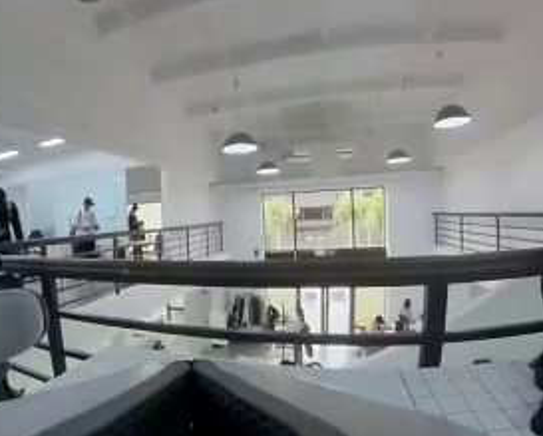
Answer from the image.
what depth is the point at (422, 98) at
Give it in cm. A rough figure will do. 543
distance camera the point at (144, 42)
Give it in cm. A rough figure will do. 352
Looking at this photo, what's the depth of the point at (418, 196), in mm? 6165
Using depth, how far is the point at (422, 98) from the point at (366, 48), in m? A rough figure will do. 1.92
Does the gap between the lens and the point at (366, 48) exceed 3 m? Yes.
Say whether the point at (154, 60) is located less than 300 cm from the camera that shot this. No.
